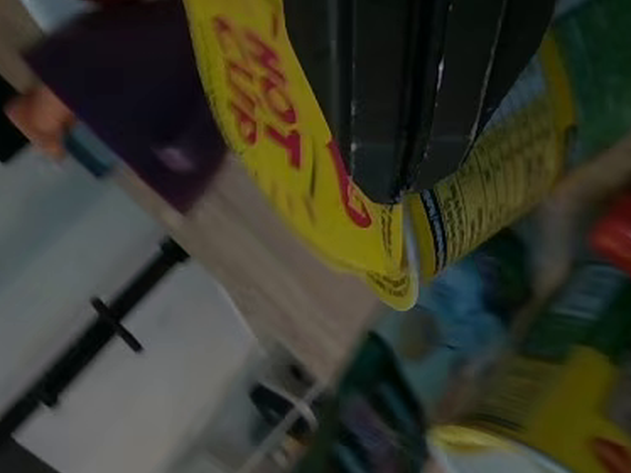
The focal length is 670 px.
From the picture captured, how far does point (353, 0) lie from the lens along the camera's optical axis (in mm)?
70

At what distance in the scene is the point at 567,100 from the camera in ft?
0.455

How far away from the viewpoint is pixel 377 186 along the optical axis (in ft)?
0.310

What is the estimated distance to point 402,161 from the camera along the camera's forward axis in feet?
0.298

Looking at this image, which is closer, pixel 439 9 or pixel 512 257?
pixel 439 9

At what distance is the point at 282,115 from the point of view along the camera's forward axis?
14.4cm

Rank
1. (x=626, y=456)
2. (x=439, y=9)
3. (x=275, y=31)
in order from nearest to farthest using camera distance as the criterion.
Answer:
(x=439, y=9) → (x=275, y=31) → (x=626, y=456)

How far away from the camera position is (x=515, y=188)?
142 mm

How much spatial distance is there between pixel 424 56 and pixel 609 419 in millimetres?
199

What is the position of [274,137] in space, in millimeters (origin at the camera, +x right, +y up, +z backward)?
(-9, 22, -153)

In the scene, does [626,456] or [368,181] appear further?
[626,456]

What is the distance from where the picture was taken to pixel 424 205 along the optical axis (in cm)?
12.7

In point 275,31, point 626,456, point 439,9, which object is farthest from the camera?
point 626,456

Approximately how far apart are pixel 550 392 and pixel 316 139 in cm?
15.6

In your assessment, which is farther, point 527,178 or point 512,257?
point 512,257

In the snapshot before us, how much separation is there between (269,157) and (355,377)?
0.137 metres

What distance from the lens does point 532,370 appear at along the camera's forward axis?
0.837 ft

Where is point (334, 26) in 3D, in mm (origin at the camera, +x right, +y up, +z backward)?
(2, 23, -73)

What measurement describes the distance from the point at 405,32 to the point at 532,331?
0.231m

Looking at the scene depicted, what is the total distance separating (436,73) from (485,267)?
0.222 m

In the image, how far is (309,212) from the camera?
158 mm

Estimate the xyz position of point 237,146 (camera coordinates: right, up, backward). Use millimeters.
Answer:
(-20, 23, -170)

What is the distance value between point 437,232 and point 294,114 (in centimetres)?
3.9
